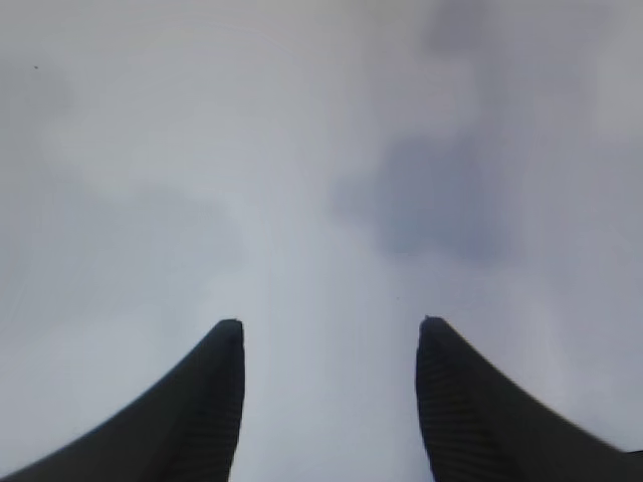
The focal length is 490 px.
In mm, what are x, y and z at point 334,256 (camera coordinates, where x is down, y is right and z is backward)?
(17, 7, -264)

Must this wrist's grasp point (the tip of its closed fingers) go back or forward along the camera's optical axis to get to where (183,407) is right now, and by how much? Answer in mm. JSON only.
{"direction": "back", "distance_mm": 40}

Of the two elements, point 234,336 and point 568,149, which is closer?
point 234,336

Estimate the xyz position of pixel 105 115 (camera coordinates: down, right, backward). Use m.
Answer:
(-0.059, -0.116, -0.269)

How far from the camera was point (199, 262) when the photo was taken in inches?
10.34

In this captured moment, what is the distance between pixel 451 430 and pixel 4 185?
0.867 feet

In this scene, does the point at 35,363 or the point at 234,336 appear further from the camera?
the point at 35,363

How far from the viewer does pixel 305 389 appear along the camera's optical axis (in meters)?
0.259

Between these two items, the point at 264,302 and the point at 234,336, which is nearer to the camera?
the point at 234,336

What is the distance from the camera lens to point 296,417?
25.8 centimetres

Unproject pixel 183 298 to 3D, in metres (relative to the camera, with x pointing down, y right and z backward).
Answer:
(0.039, -0.073, -0.261)

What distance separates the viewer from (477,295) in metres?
0.263

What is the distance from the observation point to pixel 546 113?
27.2cm

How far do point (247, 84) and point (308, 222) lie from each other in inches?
3.26

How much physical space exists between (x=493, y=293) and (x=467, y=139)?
0.277ft

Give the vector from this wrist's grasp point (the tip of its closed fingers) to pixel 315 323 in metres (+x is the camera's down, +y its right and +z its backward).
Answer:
(0.021, -0.005, -0.141)

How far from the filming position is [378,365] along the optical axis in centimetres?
26.0

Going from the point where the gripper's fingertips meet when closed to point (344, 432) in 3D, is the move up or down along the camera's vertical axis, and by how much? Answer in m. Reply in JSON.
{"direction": "down", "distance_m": 0.076}

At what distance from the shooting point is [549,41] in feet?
0.905

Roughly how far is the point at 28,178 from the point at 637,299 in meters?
0.329

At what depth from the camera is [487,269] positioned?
10.41 inches

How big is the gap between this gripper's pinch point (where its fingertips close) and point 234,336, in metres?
0.026

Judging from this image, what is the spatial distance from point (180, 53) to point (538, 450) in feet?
0.860

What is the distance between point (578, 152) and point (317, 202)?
14.4cm

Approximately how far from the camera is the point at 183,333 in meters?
0.260
